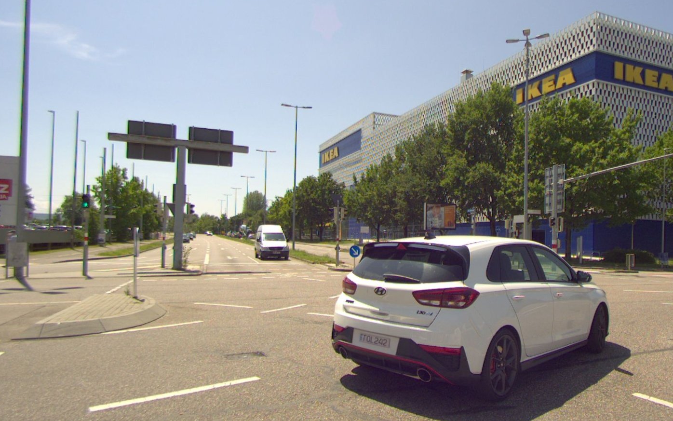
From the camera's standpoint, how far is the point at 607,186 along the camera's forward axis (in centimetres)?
4165

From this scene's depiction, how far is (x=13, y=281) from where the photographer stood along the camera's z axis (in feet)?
50.6

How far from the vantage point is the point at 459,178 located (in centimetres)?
5337

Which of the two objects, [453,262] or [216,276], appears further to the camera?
[216,276]

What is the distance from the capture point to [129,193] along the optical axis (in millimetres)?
69346

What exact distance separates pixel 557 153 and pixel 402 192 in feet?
86.0

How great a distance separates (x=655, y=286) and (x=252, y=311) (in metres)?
12.7

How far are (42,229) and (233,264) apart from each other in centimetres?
3737

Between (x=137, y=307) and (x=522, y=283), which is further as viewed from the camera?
(x=137, y=307)

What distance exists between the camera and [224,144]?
79.6 feet

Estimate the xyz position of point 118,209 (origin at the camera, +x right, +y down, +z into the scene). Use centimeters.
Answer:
(-2922, -2, 6762)

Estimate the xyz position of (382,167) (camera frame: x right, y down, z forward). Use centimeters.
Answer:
(772, -674, 7804)

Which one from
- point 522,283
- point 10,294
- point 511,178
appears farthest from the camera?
point 511,178

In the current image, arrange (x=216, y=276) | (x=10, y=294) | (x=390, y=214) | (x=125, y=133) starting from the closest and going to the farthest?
1. (x=10, y=294)
2. (x=216, y=276)
3. (x=125, y=133)
4. (x=390, y=214)

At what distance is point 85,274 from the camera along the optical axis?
18155 mm

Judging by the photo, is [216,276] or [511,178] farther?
[511,178]

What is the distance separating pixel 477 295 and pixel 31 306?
907 centimetres

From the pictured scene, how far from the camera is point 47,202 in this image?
56421 millimetres

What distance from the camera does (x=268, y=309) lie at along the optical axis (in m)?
9.07

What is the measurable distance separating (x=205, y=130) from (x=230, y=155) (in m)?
1.65

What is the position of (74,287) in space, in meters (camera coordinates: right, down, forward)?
(-6.95, 1.99, 13.42)

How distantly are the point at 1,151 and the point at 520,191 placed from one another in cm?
4113

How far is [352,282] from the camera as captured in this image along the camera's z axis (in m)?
3.86
